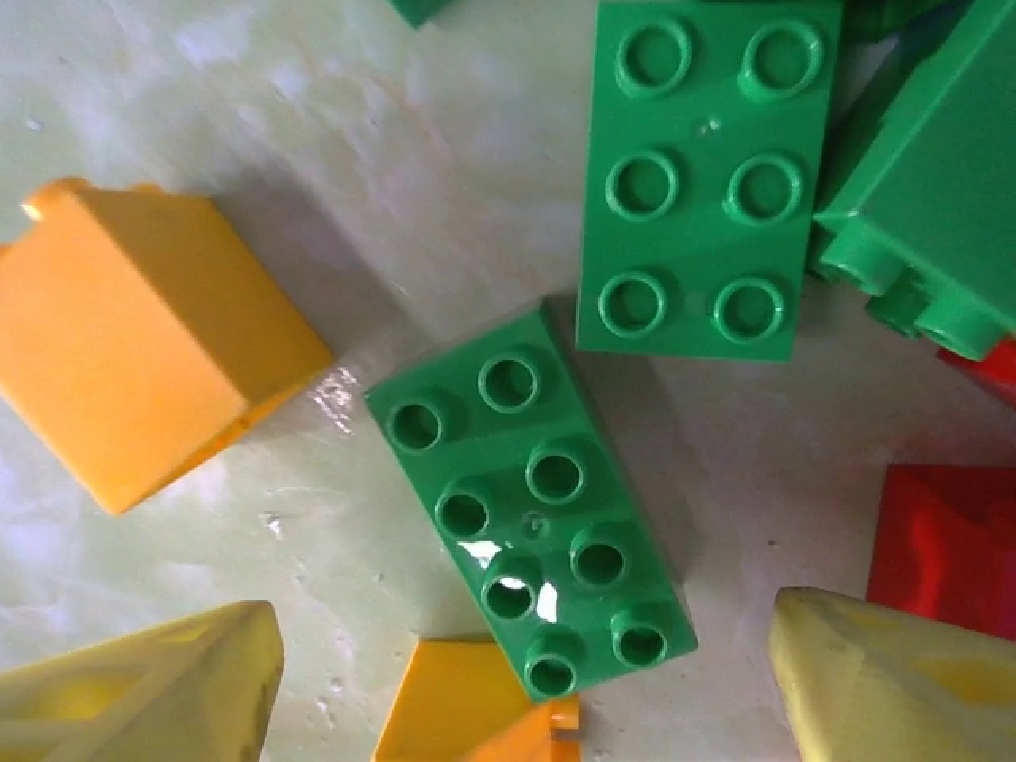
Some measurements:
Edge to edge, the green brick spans 3 cm.
